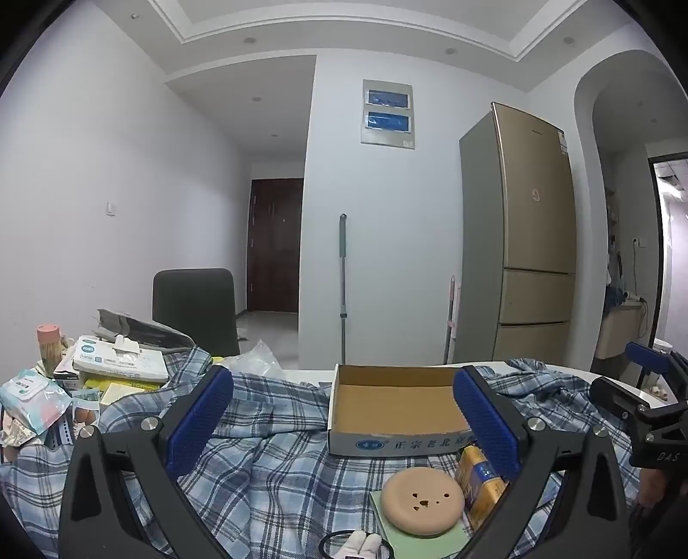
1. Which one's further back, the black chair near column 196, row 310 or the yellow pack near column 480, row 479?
the black chair
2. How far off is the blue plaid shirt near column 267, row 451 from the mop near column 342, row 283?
122.3 centimetres
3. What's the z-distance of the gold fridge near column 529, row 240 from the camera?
96.6 centimetres
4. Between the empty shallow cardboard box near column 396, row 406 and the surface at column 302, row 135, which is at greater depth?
the surface at column 302, row 135
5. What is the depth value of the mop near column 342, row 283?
145.8 centimetres
